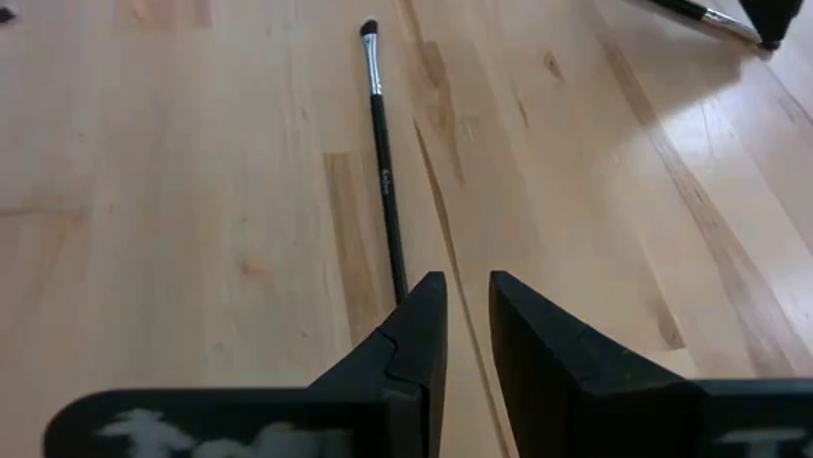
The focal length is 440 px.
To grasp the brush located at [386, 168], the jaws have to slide left.
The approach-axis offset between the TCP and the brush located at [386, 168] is 9.1cm.
